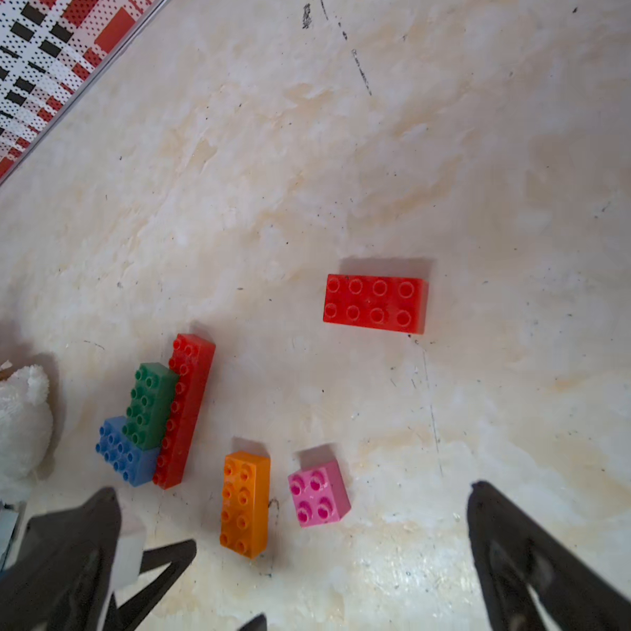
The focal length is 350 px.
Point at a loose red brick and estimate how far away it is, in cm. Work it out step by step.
Pixel: (375, 304)
Opposite edges: (325, 297), (425, 307)
Size in pixels = sqrt((425 - 325)^2 + (307 - 297)^2) = 100 px
Actual size ≈ 6.5 cm
Distance from the camera = focal length * actual size / size in pixels = 350 * 6.5 / 100 = 22.8 cm
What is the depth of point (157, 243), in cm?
38.3
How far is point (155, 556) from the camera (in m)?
0.256
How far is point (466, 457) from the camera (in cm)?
21.1
